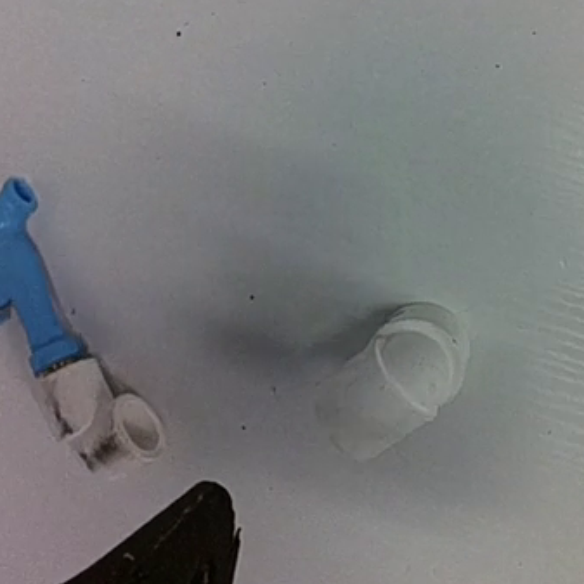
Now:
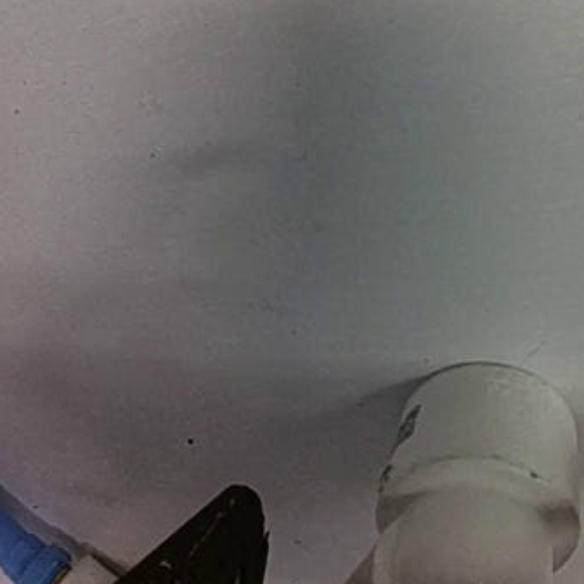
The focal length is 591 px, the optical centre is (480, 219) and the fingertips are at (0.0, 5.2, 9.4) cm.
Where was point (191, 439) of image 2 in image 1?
[253, 296]
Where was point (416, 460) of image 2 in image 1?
[403, 319]
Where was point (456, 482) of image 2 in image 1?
[420, 331]
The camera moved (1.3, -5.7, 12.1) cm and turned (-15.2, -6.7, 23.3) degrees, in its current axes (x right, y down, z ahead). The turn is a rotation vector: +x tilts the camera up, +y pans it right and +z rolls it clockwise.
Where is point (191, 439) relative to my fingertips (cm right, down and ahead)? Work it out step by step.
Match in image 1: (253, 296)
Lens distortion: large, but it has little effect on this depth
With the camera's turn undone = (253, 296) rotated by (15.2, 6.7, -23.3) degrees = (346, 209)
Disparity in y = 209 − 439 = -230 px
Pixels from centre = 209 − 219 = -10 px
Depth = (focal length × move down − pixels from centre × move ahead) ÷ disparity = (591 × (-5.7) − (-10) × 12.1) ÷ (-230) = (-3368.7 − (-121)) ÷ (-230) = -3247.7 ÷ (-230) = 14.1 cm
Right of the camera ≈ -7.9 cm
Down from the camera ≈ 6.0 cm
From the fingertips = (right, down, depth) − fingertips = (-7.9, 6.0, 14.1) − (0.0, 5.2, 9.4) = (-7.9, 0.8, 4.7) cm
Between the fingers? no
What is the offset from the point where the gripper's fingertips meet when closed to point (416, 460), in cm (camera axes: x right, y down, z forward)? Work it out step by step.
Match in image 1: (403, 319)
Lens distortion: large, but it has little effect on this depth
With the camera's turn undone = (403, 319) rotated by (15.2, 6.7, -23.3) degrees = (485, 173)
Disparity in y = 173 − 460 = -287 px
Pixels from centre = 173 − 219 = -46 px
Depth = (focal length × move down − pixels from centre × move ahead) ÷ disparity = (591 × (-5.7) − (-46) × 12.1) ÷ (-287) = (-3368.7 − (-556.6)) ÷ (-287) = -2812.1 ÷ (-287) = 9.8 cm
Right of the camera ≈ -1.1 cm
Down from the camera ≈ 4.2 cm
From the fingertips = (right, down, depth) − fingertips = (-1.1, 4.2, 9.8) − (0.0, 5.2, 9.4) = (-1.1, -1.0, 0.4) cm
Between the fingers? maybe
